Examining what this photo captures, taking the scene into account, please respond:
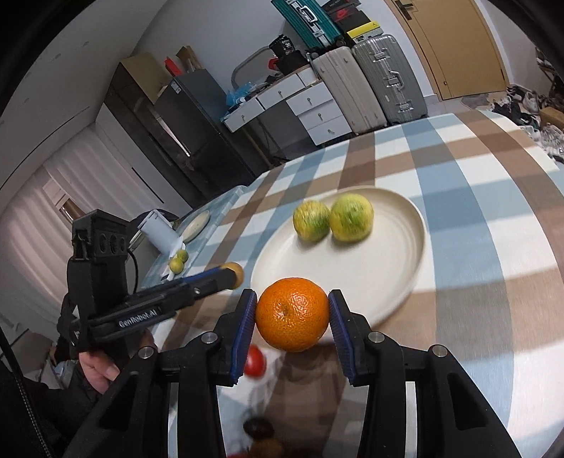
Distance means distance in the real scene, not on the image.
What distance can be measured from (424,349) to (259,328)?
11.9 cm

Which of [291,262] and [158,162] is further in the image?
[158,162]

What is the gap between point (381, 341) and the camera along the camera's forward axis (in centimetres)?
6.9

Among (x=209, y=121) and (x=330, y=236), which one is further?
(x=209, y=121)

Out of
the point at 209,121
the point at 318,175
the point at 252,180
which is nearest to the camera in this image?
the point at 318,175

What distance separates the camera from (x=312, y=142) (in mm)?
2033

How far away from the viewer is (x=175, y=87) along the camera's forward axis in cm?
157.4

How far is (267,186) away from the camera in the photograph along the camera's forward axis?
1.800 feet

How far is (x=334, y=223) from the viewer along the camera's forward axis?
0.22m

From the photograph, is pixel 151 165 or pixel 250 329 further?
pixel 151 165

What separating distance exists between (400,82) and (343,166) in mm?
1331

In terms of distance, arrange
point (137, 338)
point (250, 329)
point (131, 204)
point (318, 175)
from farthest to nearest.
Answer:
point (131, 204), point (318, 175), point (137, 338), point (250, 329)

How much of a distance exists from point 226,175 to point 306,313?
7.594ft

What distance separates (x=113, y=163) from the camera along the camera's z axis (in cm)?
253.6

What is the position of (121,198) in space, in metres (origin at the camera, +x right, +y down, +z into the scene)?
(-2.439, -0.501, 2.648)

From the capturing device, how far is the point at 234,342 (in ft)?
0.25

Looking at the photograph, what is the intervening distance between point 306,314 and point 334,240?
0.16 m

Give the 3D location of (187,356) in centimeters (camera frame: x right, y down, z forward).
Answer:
(-3.5, 4.6, 6.4)

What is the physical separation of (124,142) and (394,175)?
343.9 cm

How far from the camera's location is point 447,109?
122.8 centimetres

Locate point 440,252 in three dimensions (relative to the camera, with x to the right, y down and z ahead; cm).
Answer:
(14.4, 1.9, 16.1)

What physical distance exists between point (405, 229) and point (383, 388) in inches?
7.17

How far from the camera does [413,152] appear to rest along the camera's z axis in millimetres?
294
